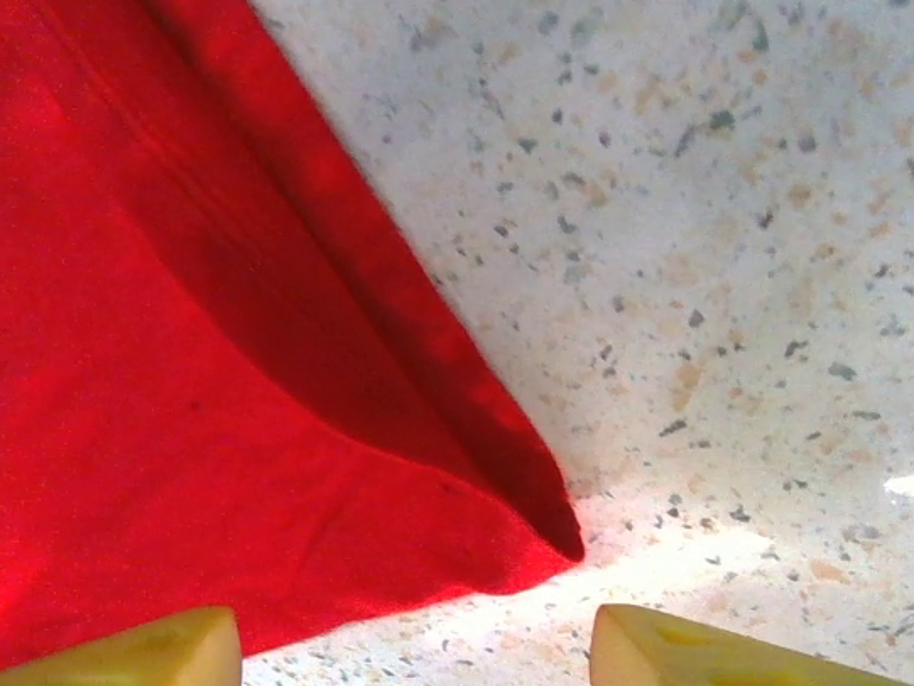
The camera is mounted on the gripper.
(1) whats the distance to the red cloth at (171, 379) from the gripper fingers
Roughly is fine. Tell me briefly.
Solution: The gap between the jaw tips and the red cloth at (171, 379) is about 9 centimetres.
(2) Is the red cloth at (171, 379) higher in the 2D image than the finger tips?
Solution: Yes.
